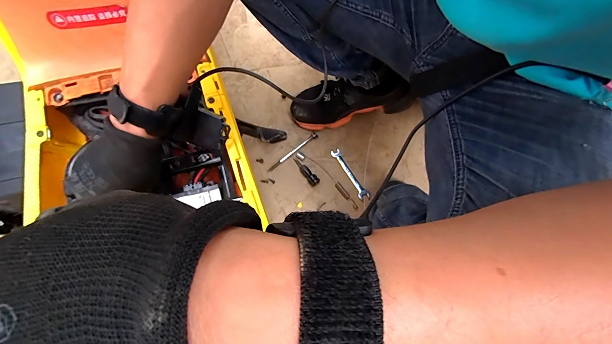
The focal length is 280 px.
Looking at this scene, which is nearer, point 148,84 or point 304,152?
point 148,84

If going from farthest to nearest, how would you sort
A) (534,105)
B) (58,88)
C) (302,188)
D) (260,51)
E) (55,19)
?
(260,51) → (302,188) → (58,88) → (55,19) → (534,105)

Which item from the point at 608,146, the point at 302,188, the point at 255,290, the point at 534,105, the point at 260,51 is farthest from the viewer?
the point at 260,51

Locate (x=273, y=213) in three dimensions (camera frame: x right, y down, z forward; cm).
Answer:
(-7.1, 9.0, 60.7)

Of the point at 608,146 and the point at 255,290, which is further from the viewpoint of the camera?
the point at 608,146

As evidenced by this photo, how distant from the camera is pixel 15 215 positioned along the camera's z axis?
0.514m

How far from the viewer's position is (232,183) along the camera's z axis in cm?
41.3

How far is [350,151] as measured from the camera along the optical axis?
644 mm

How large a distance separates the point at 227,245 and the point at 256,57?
0.697 m

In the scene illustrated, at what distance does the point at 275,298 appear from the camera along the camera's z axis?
0.071 meters

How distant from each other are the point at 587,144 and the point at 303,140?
0.490m

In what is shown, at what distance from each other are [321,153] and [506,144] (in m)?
0.421

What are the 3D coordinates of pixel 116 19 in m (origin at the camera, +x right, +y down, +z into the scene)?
(-0.233, -0.188, 0.344)

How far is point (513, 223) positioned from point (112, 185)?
0.332 meters

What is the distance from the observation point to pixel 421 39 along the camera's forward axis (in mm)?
367

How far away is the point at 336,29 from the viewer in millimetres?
412

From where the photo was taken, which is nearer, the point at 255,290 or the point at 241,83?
the point at 255,290

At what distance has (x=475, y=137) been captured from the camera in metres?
0.272

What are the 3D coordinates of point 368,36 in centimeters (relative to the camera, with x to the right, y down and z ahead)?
(9.2, -19.9, 41.4)

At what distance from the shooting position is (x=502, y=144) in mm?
244

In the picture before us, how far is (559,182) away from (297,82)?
1.894 ft

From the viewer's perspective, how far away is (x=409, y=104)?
0.607 m

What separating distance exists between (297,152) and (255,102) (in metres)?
0.161
